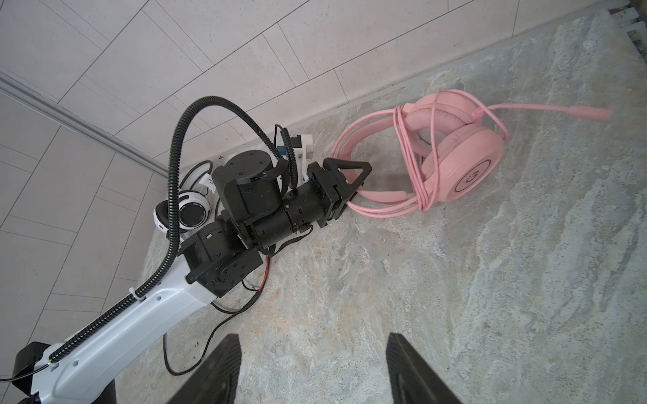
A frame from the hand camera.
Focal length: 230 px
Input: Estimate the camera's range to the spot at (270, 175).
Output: Depth: 26.2 centimetres.
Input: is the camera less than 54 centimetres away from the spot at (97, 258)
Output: No.
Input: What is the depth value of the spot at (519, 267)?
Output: 28.2 centimetres from the camera.
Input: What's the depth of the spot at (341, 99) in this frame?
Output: It's 55.2 centimetres away.
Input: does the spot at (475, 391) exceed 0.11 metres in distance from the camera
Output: Yes.
